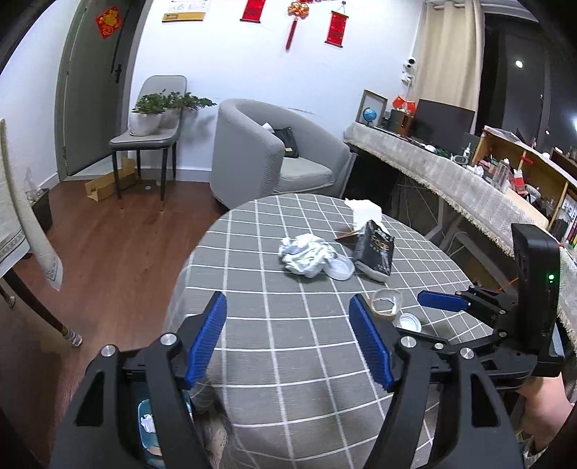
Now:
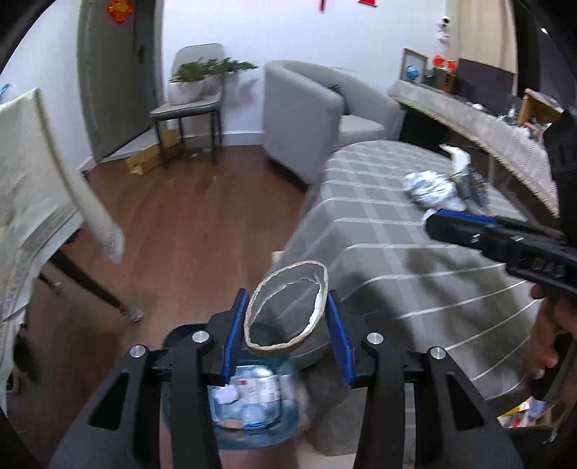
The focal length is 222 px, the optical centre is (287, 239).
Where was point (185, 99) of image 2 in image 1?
[144, 130]
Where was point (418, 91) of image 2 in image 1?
[371, 134]
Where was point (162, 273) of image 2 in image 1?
[103, 303]
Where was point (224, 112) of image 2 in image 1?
[179, 146]
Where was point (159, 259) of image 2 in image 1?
[102, 289]
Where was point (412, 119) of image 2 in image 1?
[365, 160]
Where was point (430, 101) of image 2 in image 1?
[382, 144]
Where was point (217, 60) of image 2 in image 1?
[179, 94]
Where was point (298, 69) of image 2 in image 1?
[250, 109]
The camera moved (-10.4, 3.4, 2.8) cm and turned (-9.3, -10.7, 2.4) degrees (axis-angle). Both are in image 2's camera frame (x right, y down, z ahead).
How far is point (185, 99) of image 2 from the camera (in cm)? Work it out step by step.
In image 1: (144, 130)
Lens distortion: too large to triangulate
Depth ≈ 99.0 cm
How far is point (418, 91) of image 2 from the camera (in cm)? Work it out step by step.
In image 1: (371, 134)
Lens distortion: too large to triangulate
Depth ≈ 105.4 cm
